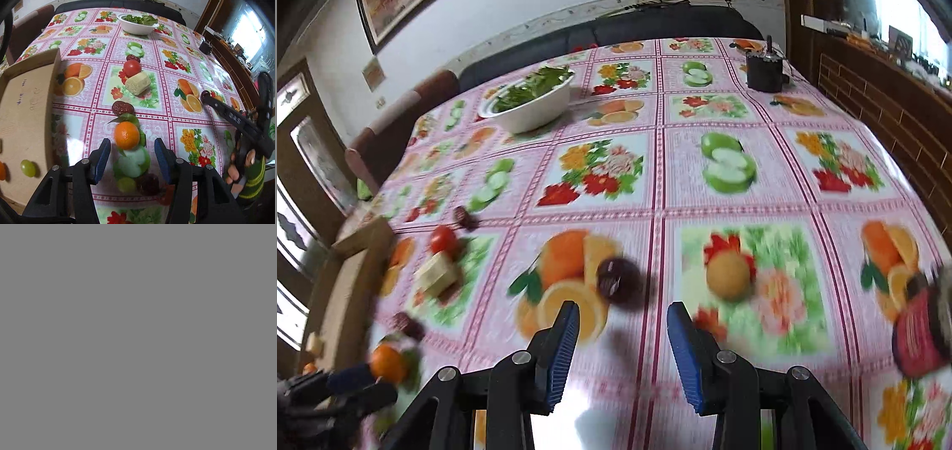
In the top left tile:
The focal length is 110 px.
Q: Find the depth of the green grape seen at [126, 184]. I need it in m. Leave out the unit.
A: 0.101
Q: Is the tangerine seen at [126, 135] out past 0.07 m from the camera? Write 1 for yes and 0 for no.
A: 1
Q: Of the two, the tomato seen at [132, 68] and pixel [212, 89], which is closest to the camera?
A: tomato seen at [132, 68]
